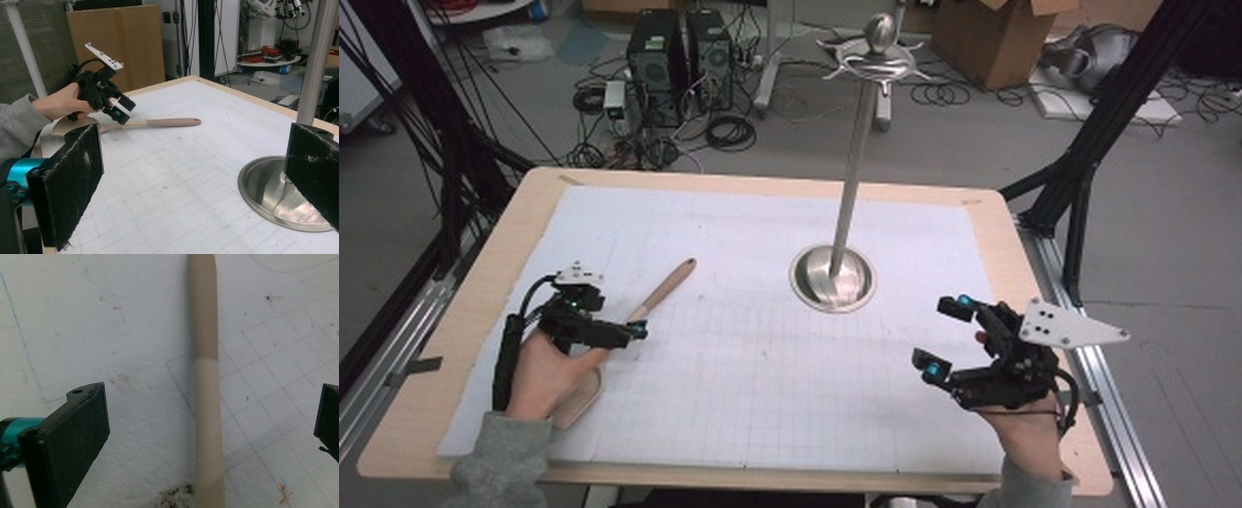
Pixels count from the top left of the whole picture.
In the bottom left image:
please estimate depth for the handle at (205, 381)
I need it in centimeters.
13.7
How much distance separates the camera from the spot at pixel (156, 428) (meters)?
0.126
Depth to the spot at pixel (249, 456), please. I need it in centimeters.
12.1
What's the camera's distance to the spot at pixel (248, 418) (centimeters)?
13.0
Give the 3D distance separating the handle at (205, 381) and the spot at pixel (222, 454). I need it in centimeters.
4.3
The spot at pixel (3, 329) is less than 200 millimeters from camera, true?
Yes.
